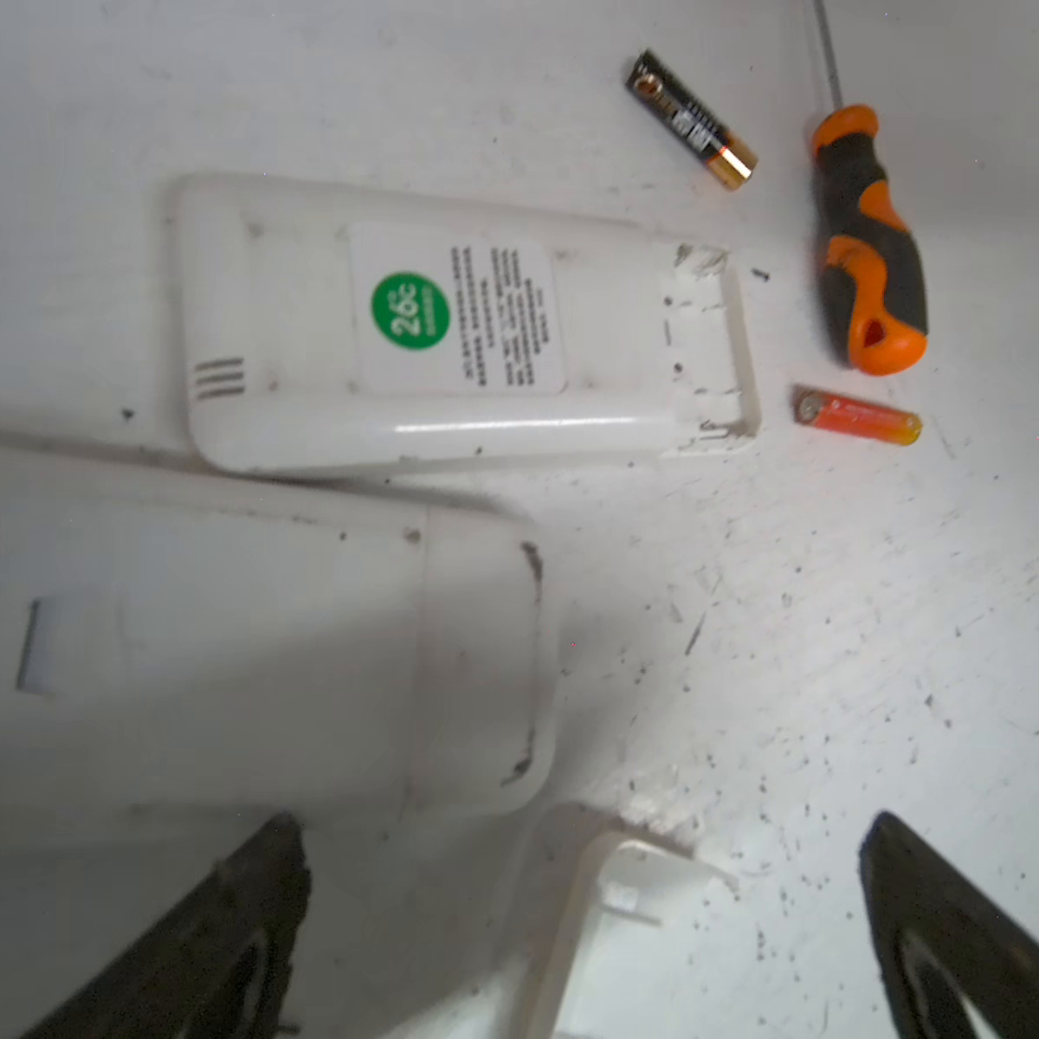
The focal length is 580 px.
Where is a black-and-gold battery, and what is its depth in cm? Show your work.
Pixel: (690, 120)
Endpoints: (633, 64), (748, 179)
Span in the image = sqrt((748 - 633)**2 + (179 - 64)**2) = 163 px
True span ~ 4.3 cm
Distance from the camera = focal length * true span / span in the image = 580 * 4.3 / 163 = 15.3 cm
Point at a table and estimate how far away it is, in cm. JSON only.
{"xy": [1011, 676], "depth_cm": 19.4}
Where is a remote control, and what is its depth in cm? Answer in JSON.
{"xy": [463, 322], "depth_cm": 11.8}
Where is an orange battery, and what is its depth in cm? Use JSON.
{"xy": [856, 420], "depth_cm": 17.2}
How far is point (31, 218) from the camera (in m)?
0.11
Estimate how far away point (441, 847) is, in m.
0.12
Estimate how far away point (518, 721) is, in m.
0.11
